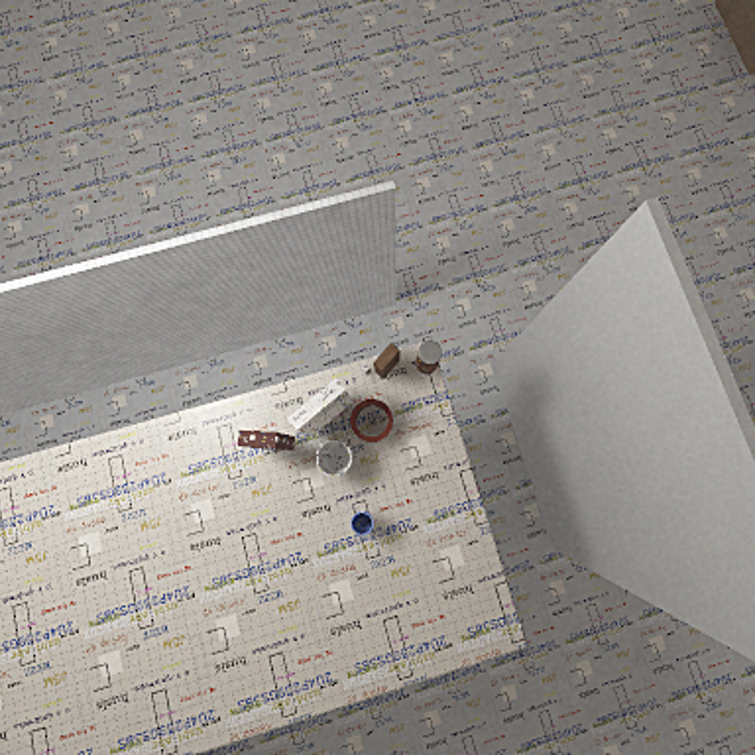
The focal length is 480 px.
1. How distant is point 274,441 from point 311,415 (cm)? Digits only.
9.3
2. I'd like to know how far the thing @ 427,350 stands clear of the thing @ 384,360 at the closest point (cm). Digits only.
4.1
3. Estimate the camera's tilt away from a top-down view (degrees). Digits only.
10
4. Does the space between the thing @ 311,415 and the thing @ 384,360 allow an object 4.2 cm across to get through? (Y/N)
Y
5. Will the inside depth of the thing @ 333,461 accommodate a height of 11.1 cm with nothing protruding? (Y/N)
N
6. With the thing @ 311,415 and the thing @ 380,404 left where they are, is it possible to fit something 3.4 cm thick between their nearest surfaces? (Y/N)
N
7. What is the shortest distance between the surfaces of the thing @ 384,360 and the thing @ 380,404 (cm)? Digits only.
5.8
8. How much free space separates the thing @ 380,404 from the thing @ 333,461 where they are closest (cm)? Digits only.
3.2
